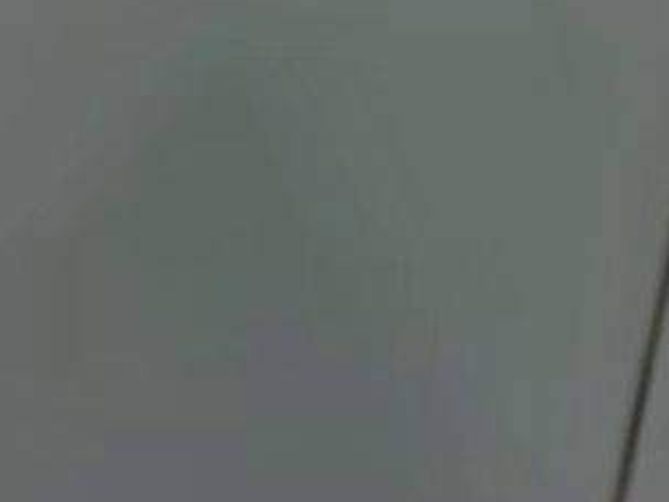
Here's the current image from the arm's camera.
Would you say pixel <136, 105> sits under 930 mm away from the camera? Yep.
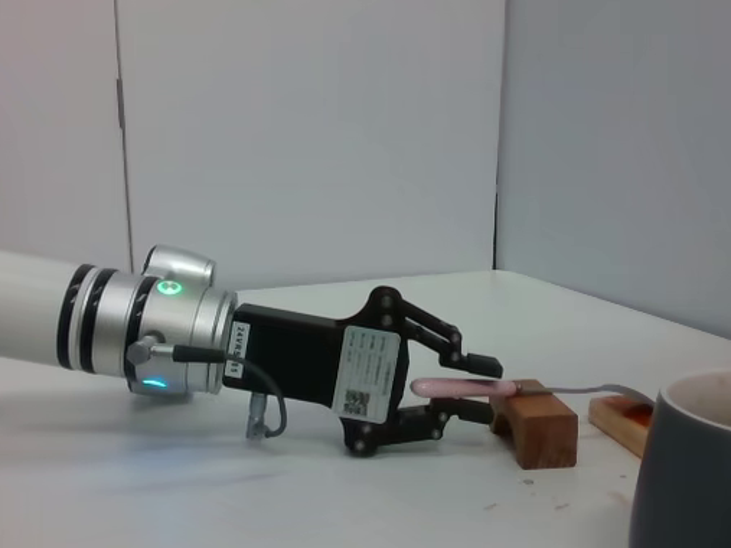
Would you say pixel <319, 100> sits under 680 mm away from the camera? Nope.
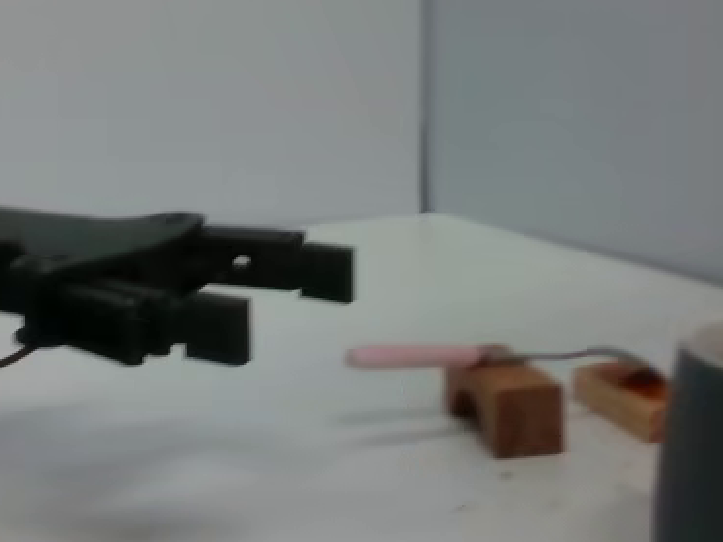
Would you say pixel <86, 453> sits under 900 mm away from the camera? Yep.
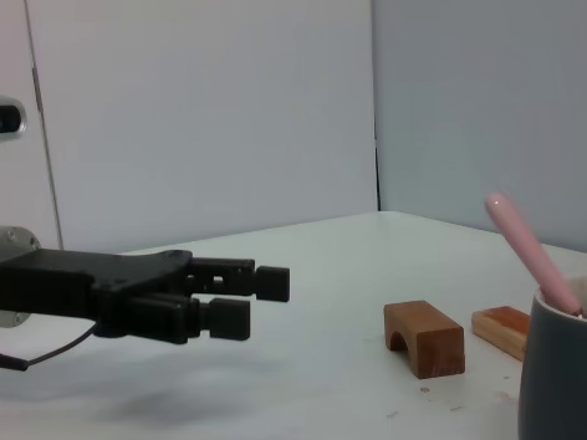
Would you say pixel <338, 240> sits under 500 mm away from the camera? Nope.
